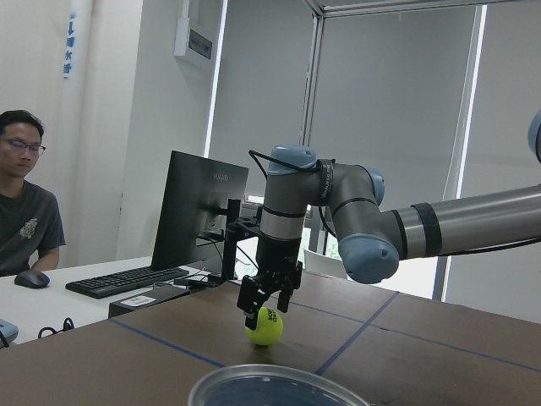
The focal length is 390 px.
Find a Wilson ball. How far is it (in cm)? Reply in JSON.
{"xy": [269, 329], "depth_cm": 69.4}
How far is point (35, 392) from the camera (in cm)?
48.5
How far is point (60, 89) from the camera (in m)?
2.428
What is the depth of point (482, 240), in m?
0.563
